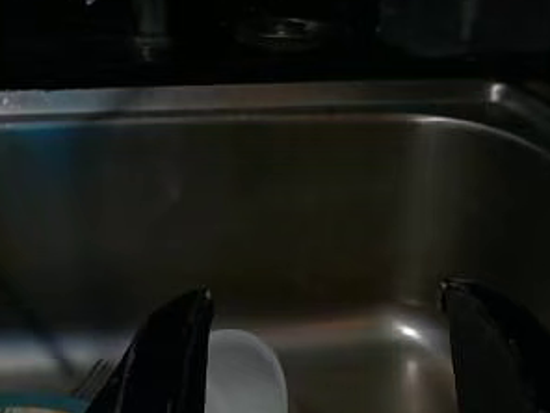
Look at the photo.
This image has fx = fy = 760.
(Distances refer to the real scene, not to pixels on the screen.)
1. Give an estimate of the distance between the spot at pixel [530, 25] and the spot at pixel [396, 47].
10.6 cm.
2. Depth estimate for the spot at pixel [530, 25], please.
60.0 cm.
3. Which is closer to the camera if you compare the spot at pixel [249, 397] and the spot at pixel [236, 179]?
The spot at pixel [249, 397].
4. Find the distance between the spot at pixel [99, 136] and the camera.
53.7 cm.
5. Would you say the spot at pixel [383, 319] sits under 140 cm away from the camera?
Yes.
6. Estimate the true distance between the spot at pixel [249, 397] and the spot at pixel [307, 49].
27.6 cm.
